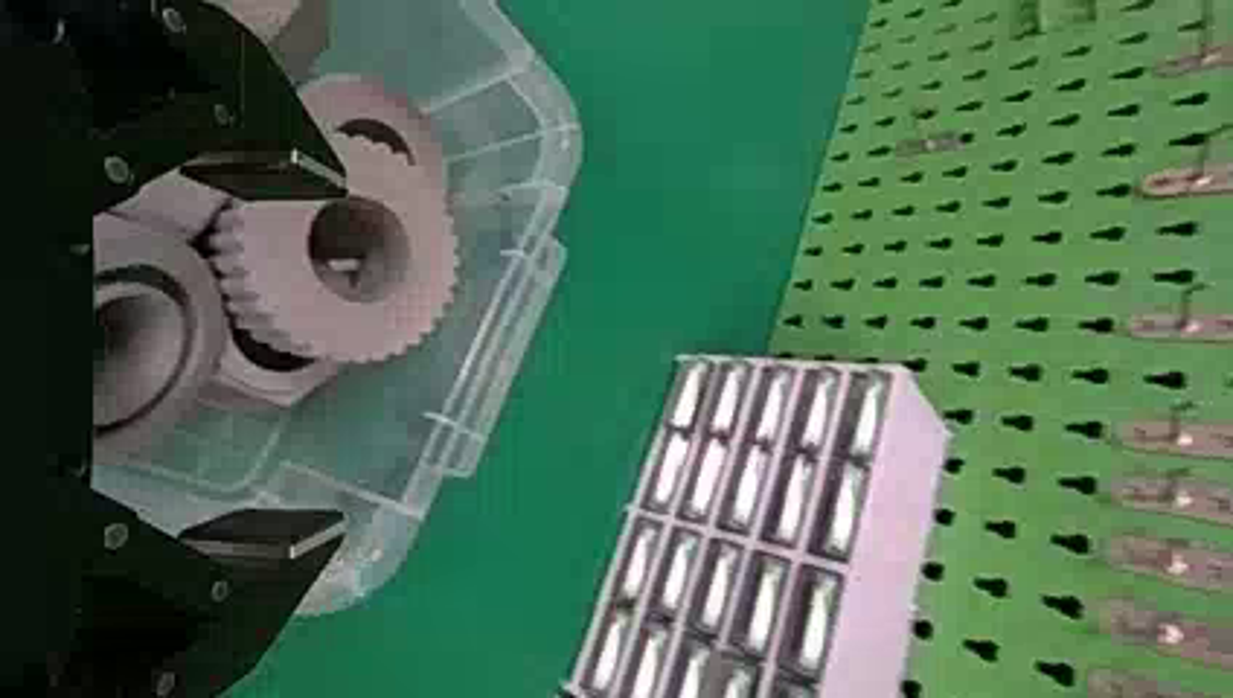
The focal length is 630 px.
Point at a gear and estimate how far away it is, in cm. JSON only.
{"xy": [344, 303], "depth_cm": 29.7}
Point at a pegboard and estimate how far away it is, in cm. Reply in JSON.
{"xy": [990, 251], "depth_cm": 65.5}
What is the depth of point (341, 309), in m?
0.296
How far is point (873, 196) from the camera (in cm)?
77.8
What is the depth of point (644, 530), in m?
0.571
